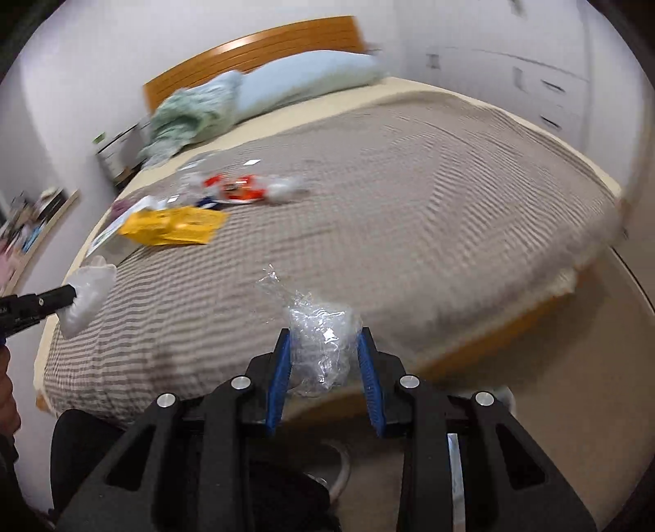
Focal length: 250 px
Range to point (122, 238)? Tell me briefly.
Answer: 408 mm or so.
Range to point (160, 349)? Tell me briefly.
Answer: 260 mm or so.
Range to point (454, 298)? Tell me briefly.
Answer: 251 mm or so.
